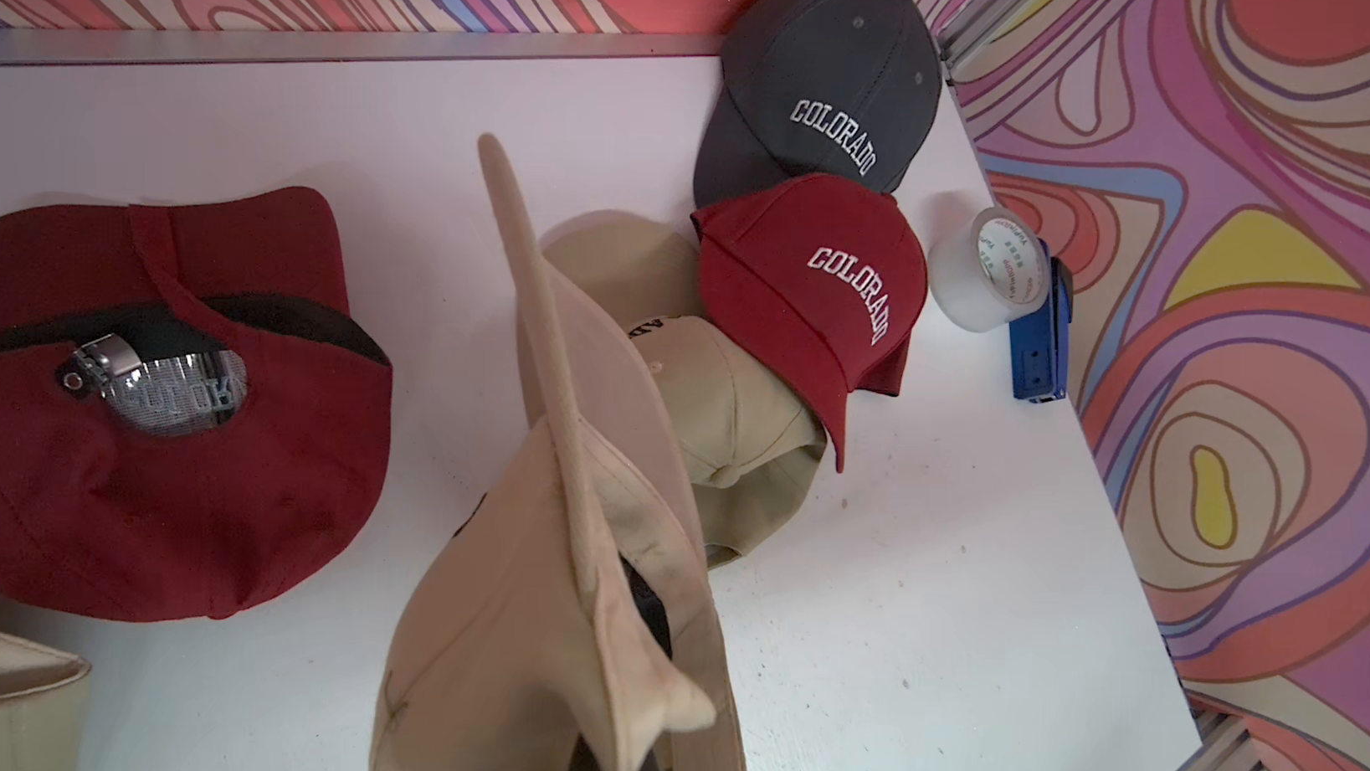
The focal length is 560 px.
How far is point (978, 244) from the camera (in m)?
0.502
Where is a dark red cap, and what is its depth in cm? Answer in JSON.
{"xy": [97, 436], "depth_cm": 26.0}
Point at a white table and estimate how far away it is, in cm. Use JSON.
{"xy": [930, 643], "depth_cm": 45.1}
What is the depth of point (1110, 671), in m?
0.514
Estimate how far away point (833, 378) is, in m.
0.380
